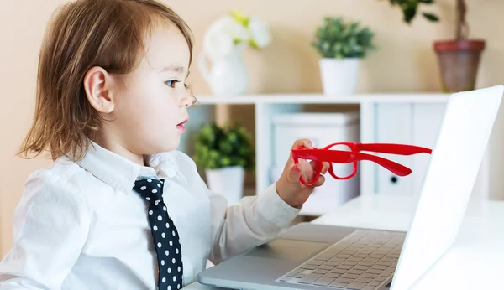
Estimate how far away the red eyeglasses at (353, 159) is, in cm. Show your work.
Edge pixels: (295, 164), (432, 150)
Actual size: about 16.5 cm
Size in the image = sqrt((432 - 295)^2 + (164 - 150)^2) = 138 px
Focal length: about 680 px
Depth = focal length * actual size / size in the image = 680 * 16.5 / 138 = 81.3 cm
